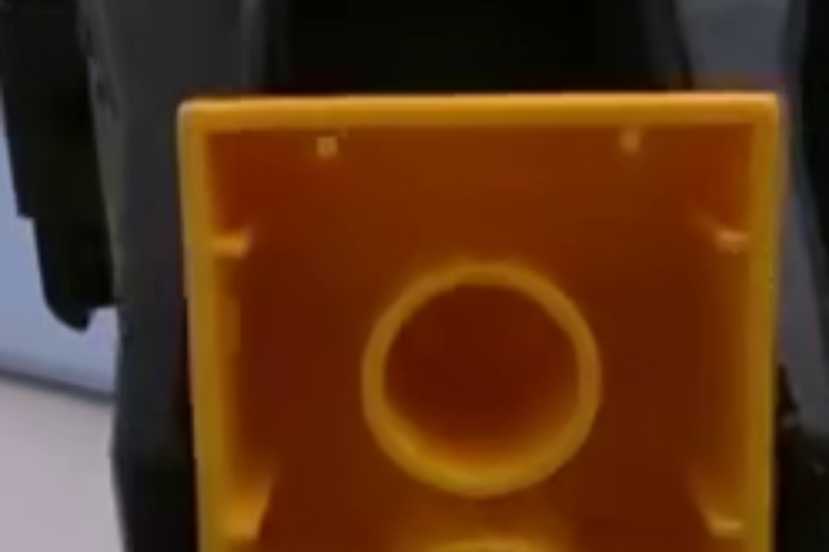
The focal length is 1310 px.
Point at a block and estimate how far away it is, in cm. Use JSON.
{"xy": [479, 316], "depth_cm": 8.4}
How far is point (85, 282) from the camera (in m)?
0.161
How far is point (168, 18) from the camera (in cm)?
10.7
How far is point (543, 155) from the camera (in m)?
0.079
